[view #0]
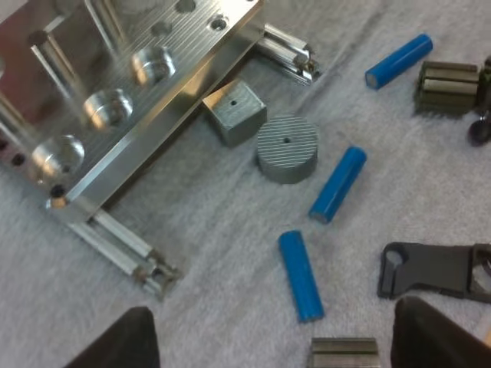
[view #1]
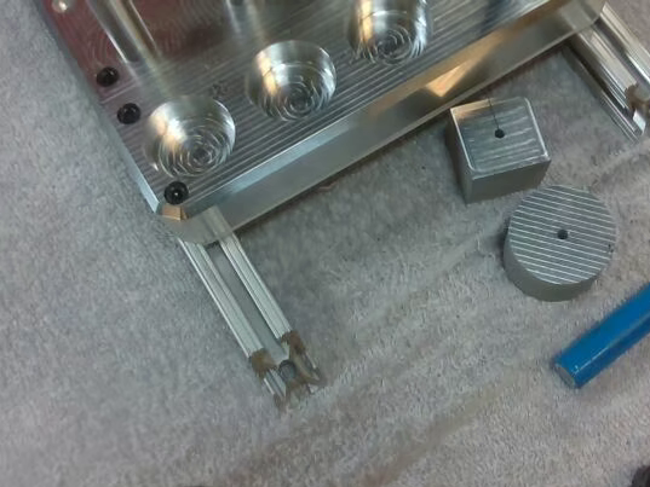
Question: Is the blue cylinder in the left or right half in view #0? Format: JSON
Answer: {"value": "right"}

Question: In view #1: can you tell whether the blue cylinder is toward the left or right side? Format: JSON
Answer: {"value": "right"}

